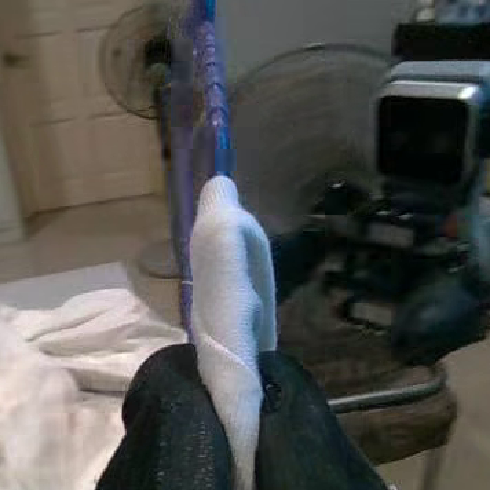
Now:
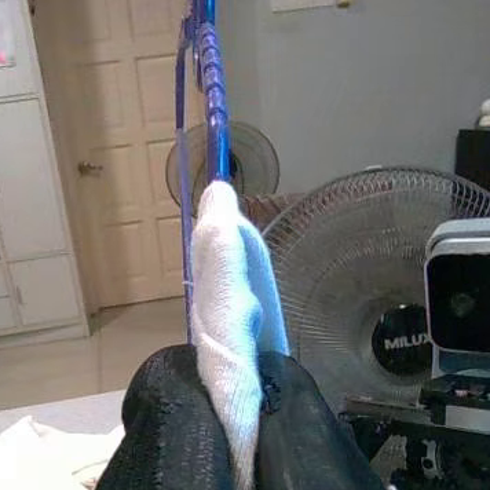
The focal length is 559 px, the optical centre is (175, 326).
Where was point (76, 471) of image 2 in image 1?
[32, 338]
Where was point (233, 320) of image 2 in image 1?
moved
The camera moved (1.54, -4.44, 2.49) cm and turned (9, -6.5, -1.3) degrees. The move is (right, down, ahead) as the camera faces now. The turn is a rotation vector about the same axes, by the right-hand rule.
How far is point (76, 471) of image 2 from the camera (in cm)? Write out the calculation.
Match in image 1: (32, 338)
Lens distortion: small
Corrected for the turn = (32, 338) rotated by (-9, 6.5, 1.3) degrees = (95, 423)
Parallax in y = 423 − 471 = -48 px
Pixels from centre = 423 − 326 = 97 px
Depth = (focal length × move down − pixels from centre × move ahead) / parallax = (559 × (-4.44) − 97 × 2.49) / (-48) = (-2481.96 − 241.53) / (-48) = -2723.49 / (-48) = 56.7 cm
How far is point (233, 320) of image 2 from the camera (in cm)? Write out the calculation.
Match in image 1: it moved, so can't triangulate
Estimated depth ≈ 7.4 cm
